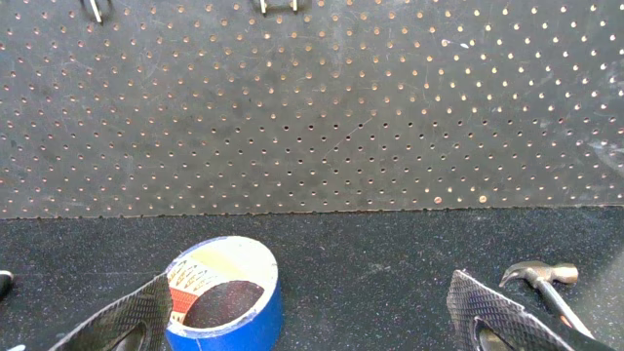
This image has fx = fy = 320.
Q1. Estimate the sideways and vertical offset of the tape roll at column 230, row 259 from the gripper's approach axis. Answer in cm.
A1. 7.3 cm to the left / 12.2 cm down

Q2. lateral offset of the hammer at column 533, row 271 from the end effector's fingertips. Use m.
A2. 0.184 m to the right

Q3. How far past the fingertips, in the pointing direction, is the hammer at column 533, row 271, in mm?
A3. 126 mm

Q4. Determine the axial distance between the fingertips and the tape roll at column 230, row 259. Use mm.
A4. 138 mm

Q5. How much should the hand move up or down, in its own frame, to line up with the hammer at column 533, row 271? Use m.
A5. 0.120 m down

